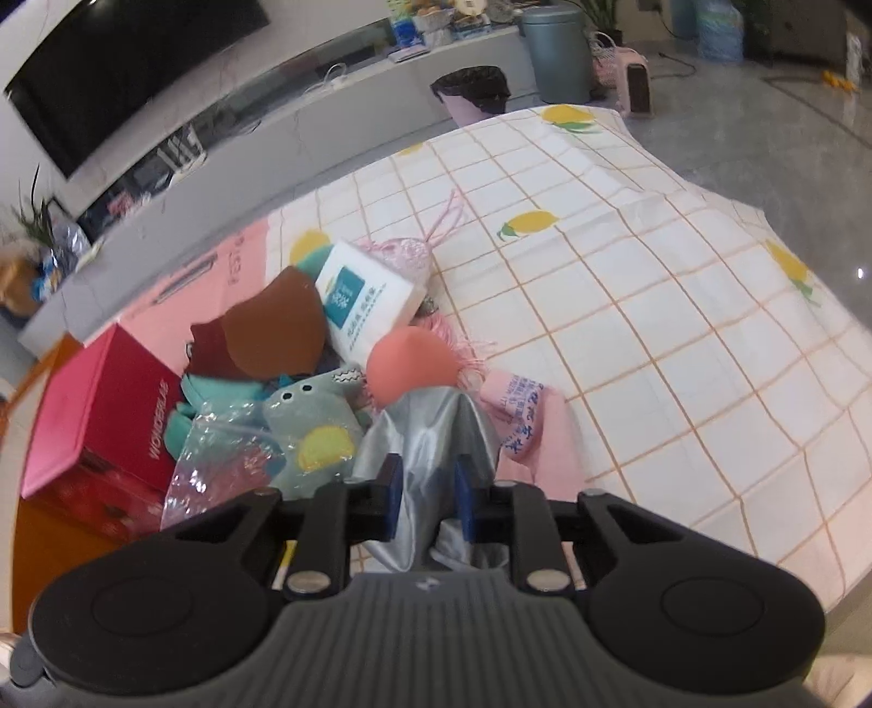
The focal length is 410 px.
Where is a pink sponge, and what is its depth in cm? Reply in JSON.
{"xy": [410, 357], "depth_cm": 21.9}
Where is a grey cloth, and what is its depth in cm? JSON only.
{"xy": [431, 426], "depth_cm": 18.1}
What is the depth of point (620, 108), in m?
1.12
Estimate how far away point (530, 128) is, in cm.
39.7
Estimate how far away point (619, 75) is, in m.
1.00
